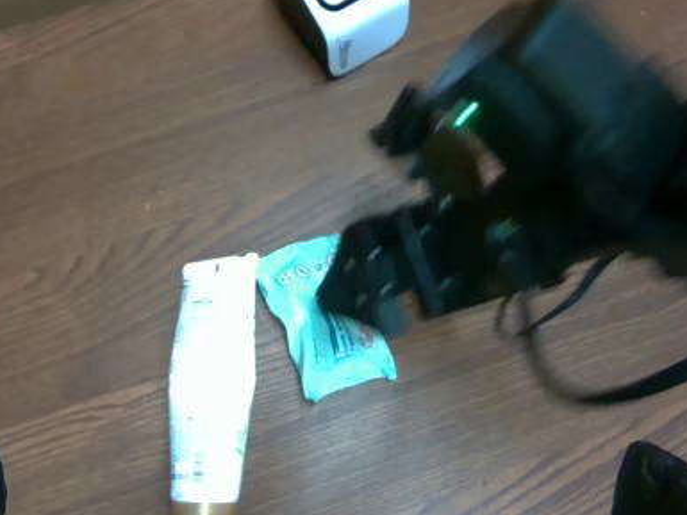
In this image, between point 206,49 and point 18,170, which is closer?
point 18,170

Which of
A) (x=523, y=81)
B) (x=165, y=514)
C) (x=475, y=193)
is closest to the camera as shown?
(x=523, y=81)

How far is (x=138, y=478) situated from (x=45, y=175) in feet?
0.92

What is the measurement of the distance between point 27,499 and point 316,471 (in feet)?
0.74

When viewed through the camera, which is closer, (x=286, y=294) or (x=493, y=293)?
(x=493, y=293)

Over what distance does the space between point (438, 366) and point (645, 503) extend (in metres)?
0.40

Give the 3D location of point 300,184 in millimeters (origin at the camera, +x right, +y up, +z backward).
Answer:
(-40, 65, -522)

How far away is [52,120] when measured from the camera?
527 millimetres

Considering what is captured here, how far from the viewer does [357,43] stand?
529mm

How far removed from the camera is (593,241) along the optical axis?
0.28 metres

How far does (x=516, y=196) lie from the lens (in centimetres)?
29.4

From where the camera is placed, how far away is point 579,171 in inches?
9.89

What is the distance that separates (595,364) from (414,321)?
15.1cm

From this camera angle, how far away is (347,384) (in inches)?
18.27

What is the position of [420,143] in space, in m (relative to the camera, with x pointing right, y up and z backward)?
(0.044, 0.067, -0.348)

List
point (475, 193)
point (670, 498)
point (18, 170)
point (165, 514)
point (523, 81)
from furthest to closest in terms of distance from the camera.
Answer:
point (18, 170)
point (165, 514)
point (475, 193)
point (523, 81)
point (670, 498)

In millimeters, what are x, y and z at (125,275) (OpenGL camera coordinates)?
(-188, -15, -486)

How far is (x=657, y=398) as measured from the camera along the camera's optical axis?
485 mm

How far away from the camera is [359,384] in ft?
1.55

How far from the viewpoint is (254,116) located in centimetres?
54.0

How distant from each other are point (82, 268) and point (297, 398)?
216 mm

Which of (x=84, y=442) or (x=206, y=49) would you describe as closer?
(x=84, y=442)

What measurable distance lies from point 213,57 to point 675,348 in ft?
1.60
